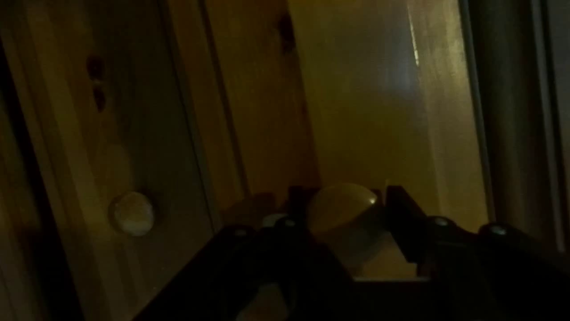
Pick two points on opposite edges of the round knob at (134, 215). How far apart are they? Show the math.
True size ≈ 4.6 cm
Edges: (123, 194), (145, 234)
Apparent size = sqrt((145 - 123)^2 + (234 - 194)^2) = 46 px
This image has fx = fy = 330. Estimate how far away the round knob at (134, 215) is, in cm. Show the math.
Distance from the camera = focal length * true size / apparent size = 330 * 4.6 / 46 = 33.0 cm
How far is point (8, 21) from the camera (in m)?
0.34
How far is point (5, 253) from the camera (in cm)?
36.0
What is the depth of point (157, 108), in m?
0.32
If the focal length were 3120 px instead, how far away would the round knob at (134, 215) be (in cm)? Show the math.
Distance from the camera = focal length * true size / apparent size = 3120 * 4.6 / 46 = 312.0 cm
